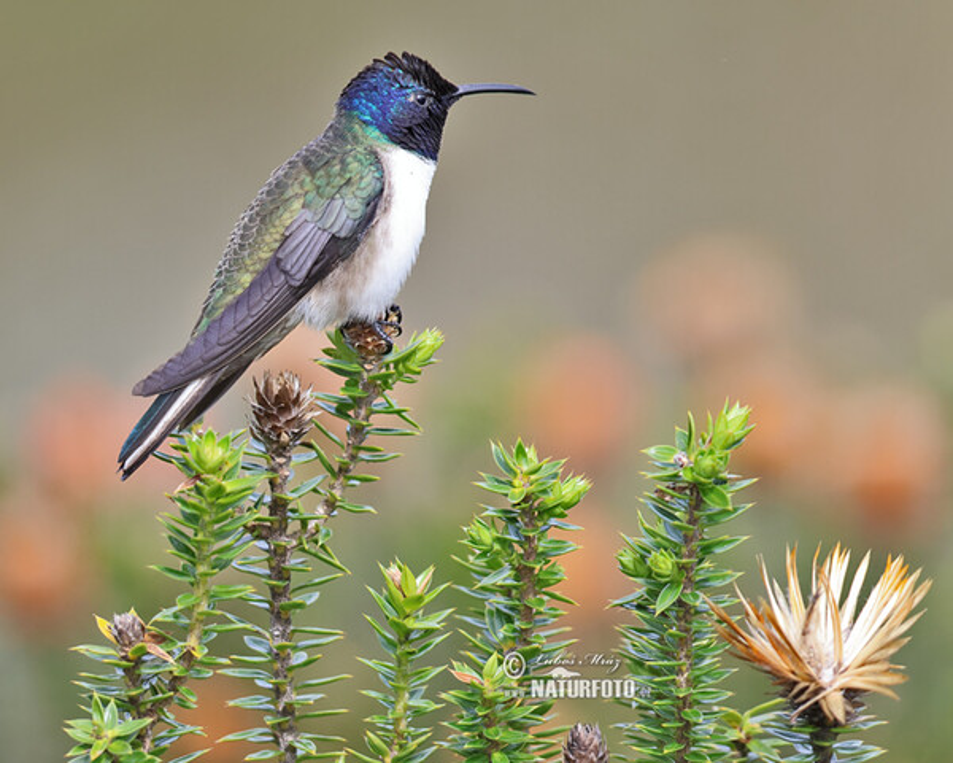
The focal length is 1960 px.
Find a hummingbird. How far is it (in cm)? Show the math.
Location: (313, 240)
Edge pixels: (123, 476), (447, 81)
Span in the image = sqrt((447 - 123)^2 + (476 - 81)^2) = 511 px
Actual span: about 10.8 cm
Distance = focal length * actual span / span in the image = 1960 * 10.8 / 511 = 41.4 cm
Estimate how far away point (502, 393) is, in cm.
37.6
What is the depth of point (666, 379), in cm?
39.3
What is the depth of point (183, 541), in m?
0.275
